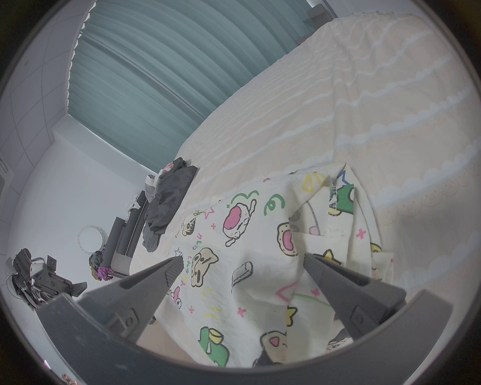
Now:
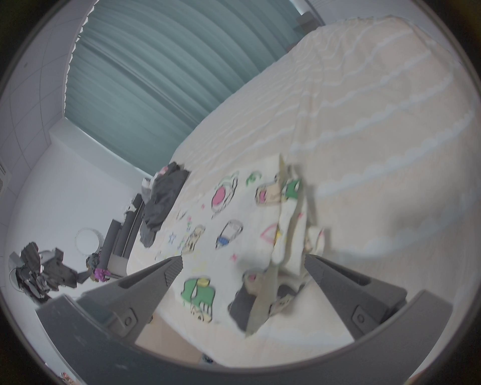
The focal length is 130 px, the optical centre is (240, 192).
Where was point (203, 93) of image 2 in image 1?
[209, 87]
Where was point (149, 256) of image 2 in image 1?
[152, 261]
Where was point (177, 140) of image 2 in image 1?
[183, 136]
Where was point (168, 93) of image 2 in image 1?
[173, 87]
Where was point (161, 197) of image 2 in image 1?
[166, 197]
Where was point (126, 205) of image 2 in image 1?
[130, 202]
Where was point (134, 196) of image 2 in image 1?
[138, 193]
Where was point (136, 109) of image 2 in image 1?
[141, 104]
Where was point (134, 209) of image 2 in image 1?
[138, 206]
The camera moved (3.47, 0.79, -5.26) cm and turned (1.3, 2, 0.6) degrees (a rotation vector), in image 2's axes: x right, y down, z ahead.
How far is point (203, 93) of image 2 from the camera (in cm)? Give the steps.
In image 1: (209, 87)
Lens distortion: too large to triangulate
Estimated depth ≈ 122.6 cm
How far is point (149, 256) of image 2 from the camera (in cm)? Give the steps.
In image 1: (152, 261)
Lens distortion: too large to triangulate
Estimated depth ≈ 43.2 cm
